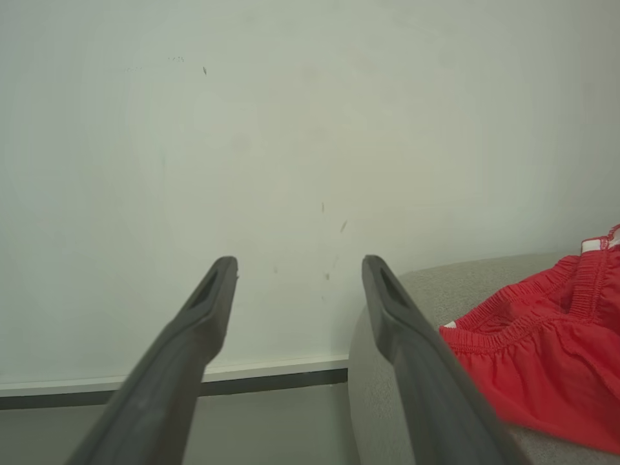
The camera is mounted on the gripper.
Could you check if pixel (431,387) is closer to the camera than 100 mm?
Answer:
Yes.
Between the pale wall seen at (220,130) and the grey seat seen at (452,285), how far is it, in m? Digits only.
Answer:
0.366
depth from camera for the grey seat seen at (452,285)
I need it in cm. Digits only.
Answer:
35.0
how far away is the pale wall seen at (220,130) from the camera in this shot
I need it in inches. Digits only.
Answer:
17.6
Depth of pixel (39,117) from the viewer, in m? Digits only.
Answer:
0.424
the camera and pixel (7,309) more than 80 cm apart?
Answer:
No.
